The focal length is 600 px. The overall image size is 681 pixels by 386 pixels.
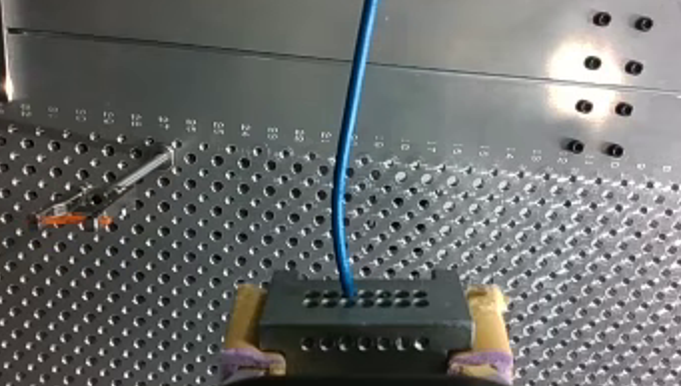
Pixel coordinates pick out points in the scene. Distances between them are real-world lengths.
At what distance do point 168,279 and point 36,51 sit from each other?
0.628 ft

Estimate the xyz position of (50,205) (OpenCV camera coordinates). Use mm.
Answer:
(-221, 10, 469)

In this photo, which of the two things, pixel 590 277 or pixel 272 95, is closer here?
pixel 272 95

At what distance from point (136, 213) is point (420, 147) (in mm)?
223

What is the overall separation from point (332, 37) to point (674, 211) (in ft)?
0.964

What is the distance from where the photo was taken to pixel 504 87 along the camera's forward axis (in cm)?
43.9

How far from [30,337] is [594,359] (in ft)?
1.536

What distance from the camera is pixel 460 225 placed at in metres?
0.468

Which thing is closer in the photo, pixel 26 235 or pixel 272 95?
pixel 272 95

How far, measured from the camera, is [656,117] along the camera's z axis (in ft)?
1.451

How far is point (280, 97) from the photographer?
44.5cm

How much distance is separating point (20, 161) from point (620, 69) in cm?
44.5

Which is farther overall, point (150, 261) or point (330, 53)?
point (150, 261)

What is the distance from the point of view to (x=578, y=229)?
467mm

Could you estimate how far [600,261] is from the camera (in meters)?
0.473

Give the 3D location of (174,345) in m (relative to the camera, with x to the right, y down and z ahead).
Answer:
(-0.137, 0.126, 0.499)

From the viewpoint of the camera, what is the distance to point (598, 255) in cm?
47.2

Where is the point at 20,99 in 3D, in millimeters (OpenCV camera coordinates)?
(-231, -68, 449)

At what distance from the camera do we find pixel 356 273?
1.575ft

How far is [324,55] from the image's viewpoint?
1.429 ft

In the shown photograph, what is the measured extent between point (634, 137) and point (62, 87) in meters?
0.420
